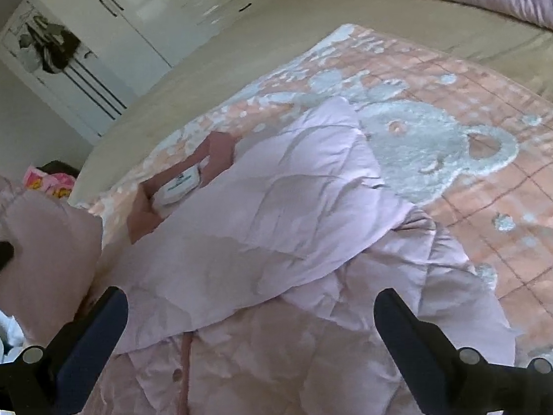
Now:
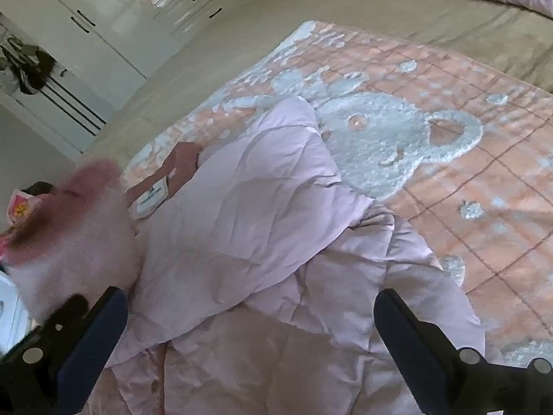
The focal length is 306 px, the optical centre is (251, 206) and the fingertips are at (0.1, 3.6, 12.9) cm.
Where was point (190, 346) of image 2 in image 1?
[221, 336]
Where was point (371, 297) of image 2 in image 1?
[414, 297]
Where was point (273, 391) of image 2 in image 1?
[308, 385]
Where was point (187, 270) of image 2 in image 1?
[222, 260]
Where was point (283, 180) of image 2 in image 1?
[329, 178]
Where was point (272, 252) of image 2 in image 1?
[317, 248]
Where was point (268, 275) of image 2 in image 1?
[311, 270]
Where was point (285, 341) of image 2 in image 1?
[322, 336]
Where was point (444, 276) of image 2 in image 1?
[480, 281]
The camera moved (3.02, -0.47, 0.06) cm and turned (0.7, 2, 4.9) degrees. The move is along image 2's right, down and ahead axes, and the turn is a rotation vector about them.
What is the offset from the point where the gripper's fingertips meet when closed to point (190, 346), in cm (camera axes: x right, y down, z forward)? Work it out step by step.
Match in image 1: (221, 336)
Lens distortion: too large to triangulate
Estimated depth ≈ 26.9 cm
Right of the camera ≈ -5.9 cm
Down from the camera ≈ 13.6 cm
Offset = (right, down, depth) − fingertips = (-5.9, 13.6, 26.9) − (0.1, 3.6, 12.9) = (-6.0, 10.0, 14.0) cm
Would the fingertips close on that exact spot? no
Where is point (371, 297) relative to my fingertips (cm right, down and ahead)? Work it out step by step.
Match in image 1: (414, 297)
Lens distortion: too large to triangulate
Estimated depth ≈ 18.2 cm
Right of the camera ≈ 7.8 cm
Down from the camera ≈ 5.9 cm
Offset = (right, down, depth) − fingertips = (7.8, 5.9, 18.2) − (0.1, 3.6, 12.9) = (7.7, 2.3, 5.3) cm
Would the fingertips close on that exact spot? no
